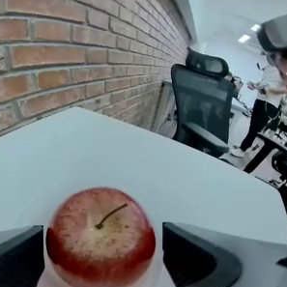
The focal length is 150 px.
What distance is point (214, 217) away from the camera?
0.193 meters

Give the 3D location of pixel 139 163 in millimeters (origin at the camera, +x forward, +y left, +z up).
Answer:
(252, 6, -35)

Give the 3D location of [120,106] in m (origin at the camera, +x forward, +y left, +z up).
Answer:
(0.726, 0.113, 0.187)

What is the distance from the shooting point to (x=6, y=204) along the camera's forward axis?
0.120 meters

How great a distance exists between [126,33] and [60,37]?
352 mm

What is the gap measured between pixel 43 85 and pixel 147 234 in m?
0.370

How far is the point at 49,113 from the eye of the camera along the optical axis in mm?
331

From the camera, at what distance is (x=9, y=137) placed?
0.716 feet

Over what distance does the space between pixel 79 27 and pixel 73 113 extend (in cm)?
24.5

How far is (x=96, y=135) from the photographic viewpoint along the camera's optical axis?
0.296 m

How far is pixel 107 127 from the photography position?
13.18 inches

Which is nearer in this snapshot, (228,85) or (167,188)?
(167,188)

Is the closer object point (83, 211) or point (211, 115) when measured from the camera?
point (83, 211)

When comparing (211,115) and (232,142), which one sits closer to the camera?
(211,115)

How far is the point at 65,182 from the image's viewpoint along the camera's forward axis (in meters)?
0.180

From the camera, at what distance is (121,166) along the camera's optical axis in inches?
9.29

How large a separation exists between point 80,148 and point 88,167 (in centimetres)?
5.5
